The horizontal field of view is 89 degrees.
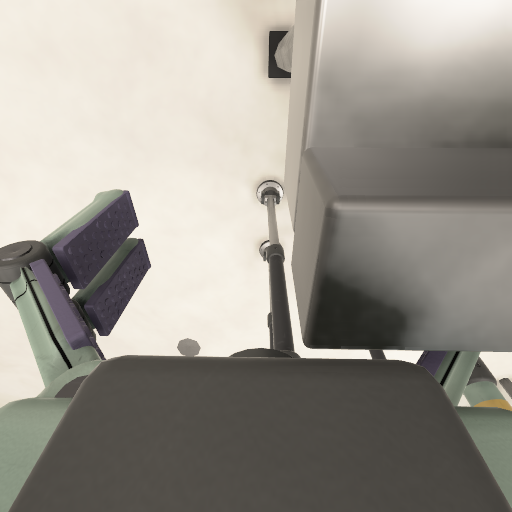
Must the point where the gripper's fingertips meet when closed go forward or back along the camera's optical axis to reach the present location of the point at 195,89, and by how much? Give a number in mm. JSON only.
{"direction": "forward", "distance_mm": 642}

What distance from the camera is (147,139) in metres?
0.859

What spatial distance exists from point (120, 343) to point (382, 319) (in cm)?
175.4

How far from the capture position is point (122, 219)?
0.115 meters

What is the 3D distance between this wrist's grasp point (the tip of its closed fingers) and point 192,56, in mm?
827

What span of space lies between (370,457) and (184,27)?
0.937 meters

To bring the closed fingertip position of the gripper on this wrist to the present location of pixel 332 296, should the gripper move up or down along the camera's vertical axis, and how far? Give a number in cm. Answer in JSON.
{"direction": "down", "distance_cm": 1.9}

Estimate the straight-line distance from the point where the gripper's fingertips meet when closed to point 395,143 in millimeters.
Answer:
80

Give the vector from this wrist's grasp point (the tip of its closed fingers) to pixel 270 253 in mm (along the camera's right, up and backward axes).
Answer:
(32, -6, -493)

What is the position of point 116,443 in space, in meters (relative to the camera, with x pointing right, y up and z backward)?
(-0.009, -0.013, -0.018)

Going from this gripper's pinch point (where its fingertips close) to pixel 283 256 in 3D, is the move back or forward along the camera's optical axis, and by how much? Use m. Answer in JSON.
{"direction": "forward", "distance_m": 0.494}

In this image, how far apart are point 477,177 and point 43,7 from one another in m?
1.065

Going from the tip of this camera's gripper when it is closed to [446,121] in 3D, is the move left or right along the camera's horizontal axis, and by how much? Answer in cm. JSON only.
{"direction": "right", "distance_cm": 3.9}

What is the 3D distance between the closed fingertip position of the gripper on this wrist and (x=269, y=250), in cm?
50.6

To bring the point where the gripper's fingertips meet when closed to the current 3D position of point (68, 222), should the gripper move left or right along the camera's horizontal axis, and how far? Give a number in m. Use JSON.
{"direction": "left", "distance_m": 0.070}

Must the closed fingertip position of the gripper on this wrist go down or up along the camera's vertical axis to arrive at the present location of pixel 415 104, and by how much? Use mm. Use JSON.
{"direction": "up", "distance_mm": 20}

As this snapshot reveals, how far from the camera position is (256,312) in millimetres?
1345

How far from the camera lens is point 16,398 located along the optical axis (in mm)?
1947

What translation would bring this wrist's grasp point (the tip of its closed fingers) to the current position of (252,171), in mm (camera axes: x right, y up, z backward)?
(-15, 284, -783)

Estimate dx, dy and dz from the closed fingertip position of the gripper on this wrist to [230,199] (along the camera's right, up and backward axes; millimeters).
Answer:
(-98, 200, -847)
